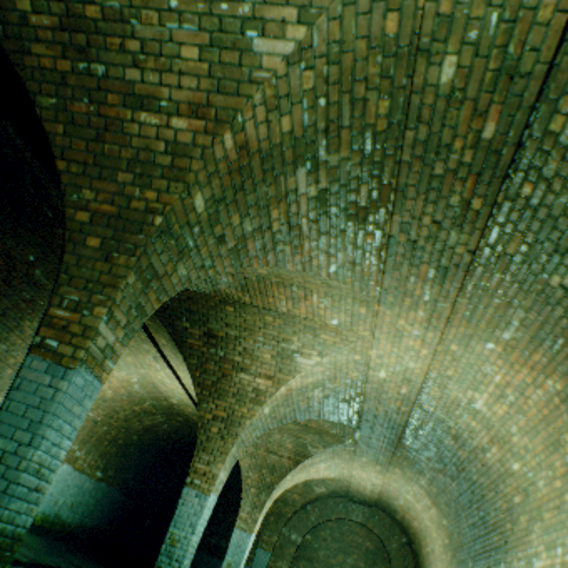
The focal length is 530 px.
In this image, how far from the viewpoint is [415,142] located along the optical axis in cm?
449

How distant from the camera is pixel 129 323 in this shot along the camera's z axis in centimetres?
453

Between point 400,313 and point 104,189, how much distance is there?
368cm

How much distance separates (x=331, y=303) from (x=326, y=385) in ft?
7.60

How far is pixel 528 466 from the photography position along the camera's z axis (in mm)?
6784

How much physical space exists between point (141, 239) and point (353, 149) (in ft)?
6.23

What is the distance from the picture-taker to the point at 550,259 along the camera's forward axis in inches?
194

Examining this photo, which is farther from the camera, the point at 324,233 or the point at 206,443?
the point at 206,443

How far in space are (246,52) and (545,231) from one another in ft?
9.18

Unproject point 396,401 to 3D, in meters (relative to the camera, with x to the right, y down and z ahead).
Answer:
(1.84, 1.99, 8.77)

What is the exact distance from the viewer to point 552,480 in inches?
244

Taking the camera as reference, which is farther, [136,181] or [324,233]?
[324,233]

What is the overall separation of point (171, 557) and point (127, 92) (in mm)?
6570

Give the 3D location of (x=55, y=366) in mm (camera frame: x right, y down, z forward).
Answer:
(-1775, 652, 3986)

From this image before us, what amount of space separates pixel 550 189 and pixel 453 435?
5.39 m

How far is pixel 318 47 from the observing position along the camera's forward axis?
3.98 metres

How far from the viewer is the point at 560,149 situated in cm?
420

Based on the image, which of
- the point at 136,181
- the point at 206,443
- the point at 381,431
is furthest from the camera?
the point at 381,431

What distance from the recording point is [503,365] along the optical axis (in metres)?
6.42

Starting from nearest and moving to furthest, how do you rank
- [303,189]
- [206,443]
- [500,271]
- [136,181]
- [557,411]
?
[136,181]
[303,189]
[500,271]
[557,411]
[206,443]

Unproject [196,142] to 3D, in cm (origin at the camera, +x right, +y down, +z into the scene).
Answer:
(-69, -103, 431)

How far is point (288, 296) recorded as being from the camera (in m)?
7.30

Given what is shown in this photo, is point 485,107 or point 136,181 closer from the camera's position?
point 485,107
